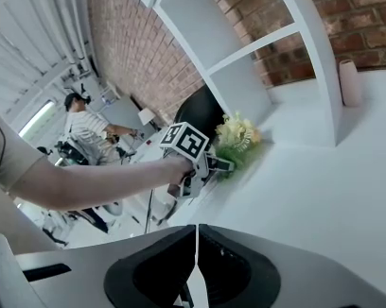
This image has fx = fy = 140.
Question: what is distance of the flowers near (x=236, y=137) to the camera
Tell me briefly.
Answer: About 344mm.

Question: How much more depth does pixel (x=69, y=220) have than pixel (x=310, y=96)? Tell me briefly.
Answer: My estimate is 1825mm.

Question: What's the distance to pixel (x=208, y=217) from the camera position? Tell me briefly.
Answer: 314mm or so.

